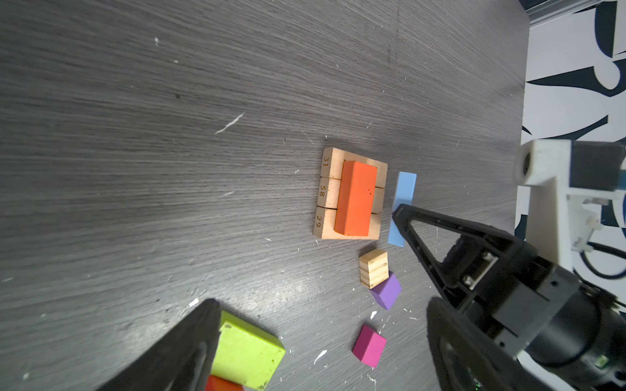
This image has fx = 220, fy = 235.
Relative to the gripper's fingertips, which is farther away, the purple cube @ x=385, y=292 or the orange block @ x=357, y=186?
A: the purple cube
B: the orange block

A

Determine whether the orange block @ x=357, y=186 is down or up from the magenta cube @ x=370, y=344 in the image.
A: down
B: up

B

Which sideways direction, as seen in the image, moves the gripper toward the magenta cube @ x=370, y=344?
A: right
B: left

A

